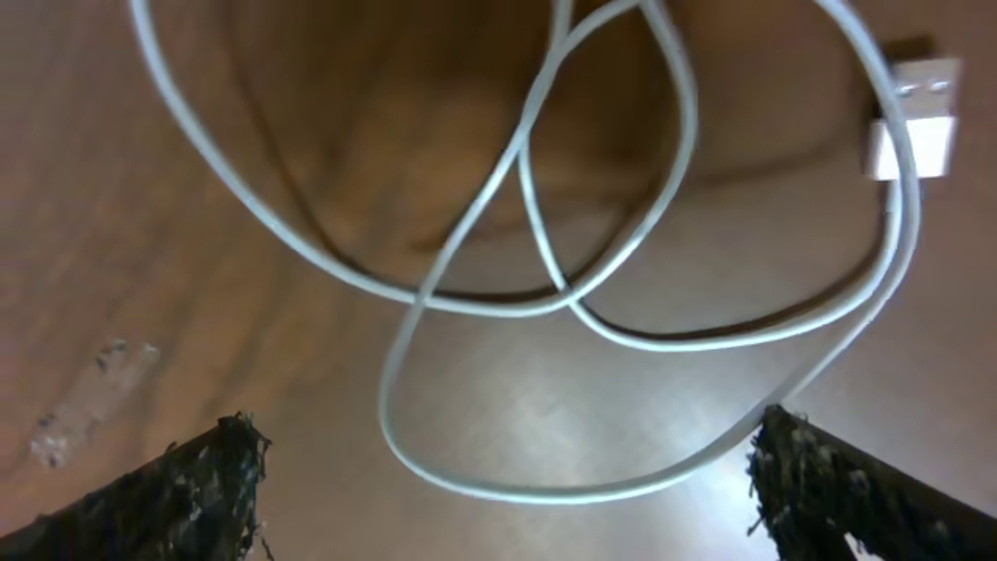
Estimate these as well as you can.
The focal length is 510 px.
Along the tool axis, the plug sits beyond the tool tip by 5.3 cm.
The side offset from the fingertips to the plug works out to 9.9 cm right.
